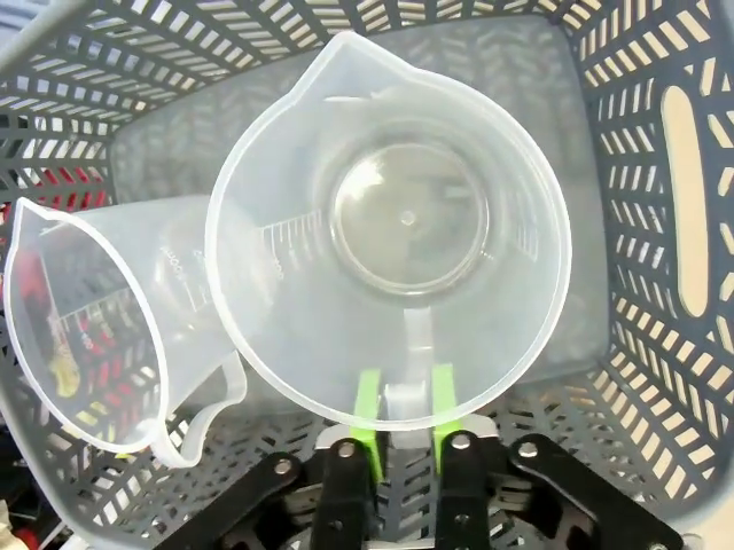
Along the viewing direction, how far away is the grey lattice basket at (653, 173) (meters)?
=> 0.14m
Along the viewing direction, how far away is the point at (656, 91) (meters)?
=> 0.12m
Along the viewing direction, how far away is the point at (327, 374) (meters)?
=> 0.13m
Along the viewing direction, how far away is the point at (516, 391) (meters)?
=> 0.22m
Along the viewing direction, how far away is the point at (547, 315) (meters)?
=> 0.10m
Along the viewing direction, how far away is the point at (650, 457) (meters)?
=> 0.14m
